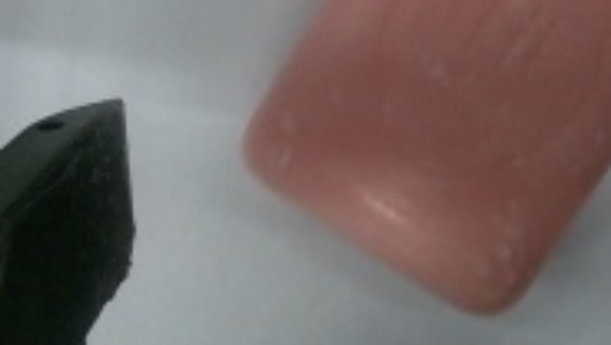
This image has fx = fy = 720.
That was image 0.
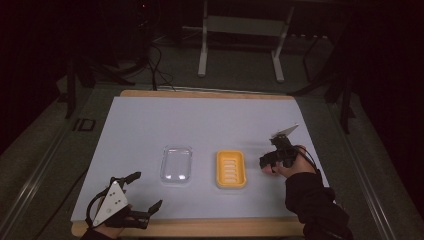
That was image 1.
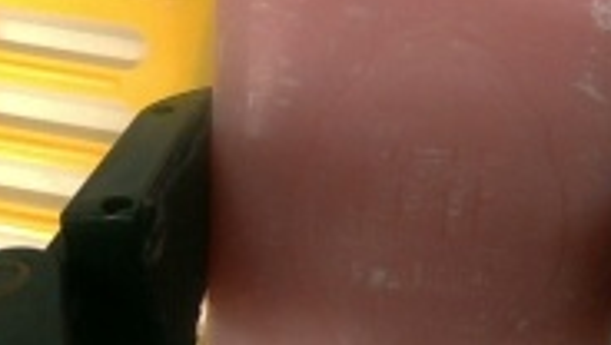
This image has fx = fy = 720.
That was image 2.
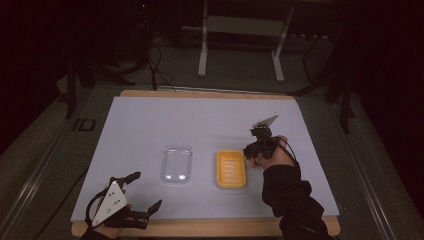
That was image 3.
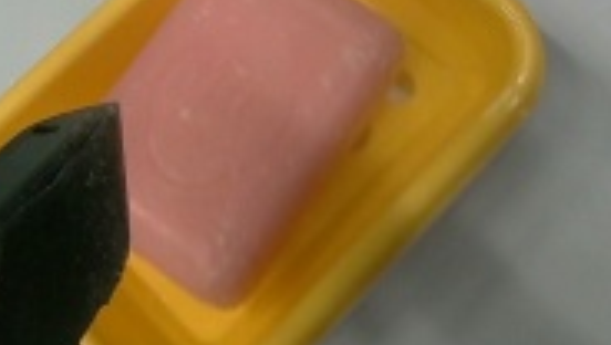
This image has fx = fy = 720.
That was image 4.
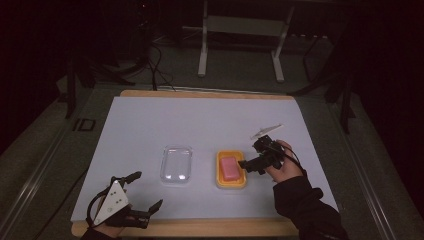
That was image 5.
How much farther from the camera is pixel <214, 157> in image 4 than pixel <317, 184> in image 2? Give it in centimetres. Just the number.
8.6
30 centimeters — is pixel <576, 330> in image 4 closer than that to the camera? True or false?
true
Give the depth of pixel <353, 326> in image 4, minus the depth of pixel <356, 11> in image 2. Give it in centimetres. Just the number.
12.0
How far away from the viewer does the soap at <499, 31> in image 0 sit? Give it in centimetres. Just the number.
10.7
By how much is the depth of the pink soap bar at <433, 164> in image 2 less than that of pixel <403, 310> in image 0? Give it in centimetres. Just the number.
7.5
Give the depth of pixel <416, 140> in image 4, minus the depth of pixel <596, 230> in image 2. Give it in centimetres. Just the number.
11.3
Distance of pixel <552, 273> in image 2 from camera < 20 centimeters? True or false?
true
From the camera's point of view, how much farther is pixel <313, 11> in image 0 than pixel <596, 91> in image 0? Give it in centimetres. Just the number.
3.1
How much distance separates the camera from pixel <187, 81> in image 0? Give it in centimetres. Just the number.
14.4
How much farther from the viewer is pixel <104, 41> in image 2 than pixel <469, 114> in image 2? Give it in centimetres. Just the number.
9.5
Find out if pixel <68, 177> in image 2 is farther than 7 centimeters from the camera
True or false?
true
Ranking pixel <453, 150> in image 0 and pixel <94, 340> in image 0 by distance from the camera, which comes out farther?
pixel <94, 340> in image 0
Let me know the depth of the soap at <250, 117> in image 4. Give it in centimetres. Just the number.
16.4
